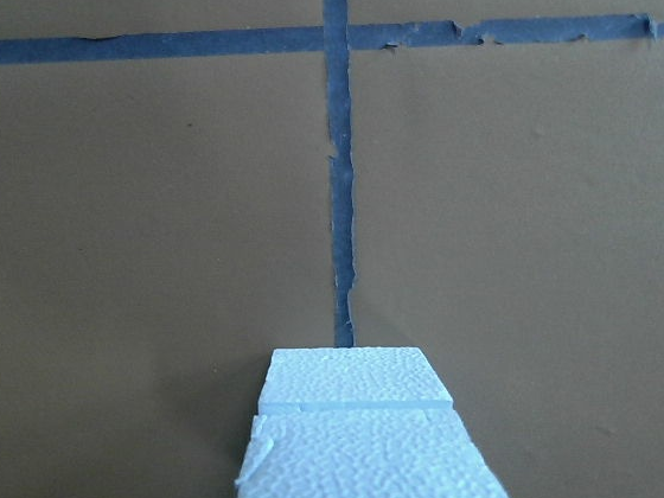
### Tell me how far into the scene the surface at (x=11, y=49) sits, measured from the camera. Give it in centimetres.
21.9

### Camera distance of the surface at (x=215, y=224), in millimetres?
224

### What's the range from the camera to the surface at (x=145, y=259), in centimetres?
22.4

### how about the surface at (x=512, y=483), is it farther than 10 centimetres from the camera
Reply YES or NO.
YES.

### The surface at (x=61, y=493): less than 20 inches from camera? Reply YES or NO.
YES.

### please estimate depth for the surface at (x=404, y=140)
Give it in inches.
8.8

